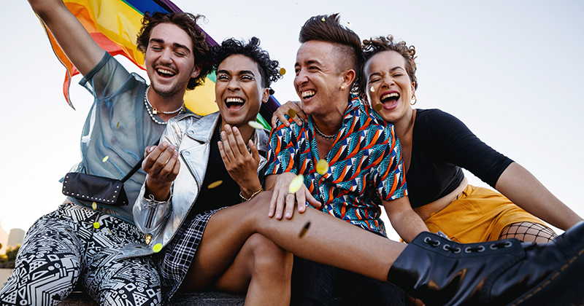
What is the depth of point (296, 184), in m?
0.83
